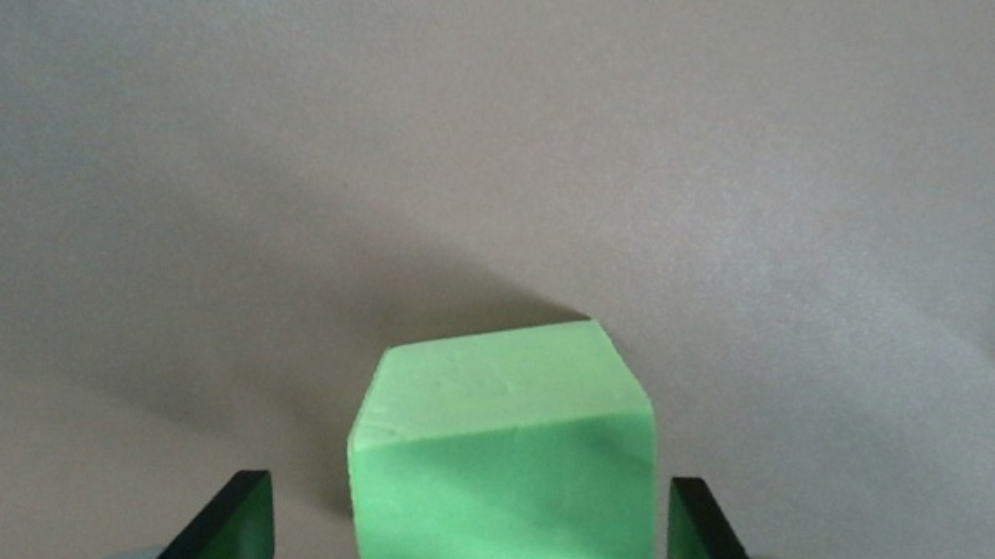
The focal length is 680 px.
The gripper tips — how far from the green block located at (x=502, y=447)? No need to be exact. Reply in plain English. The green block located at (x=502, y=447) sits 51 mm from the gripper's fingertips.
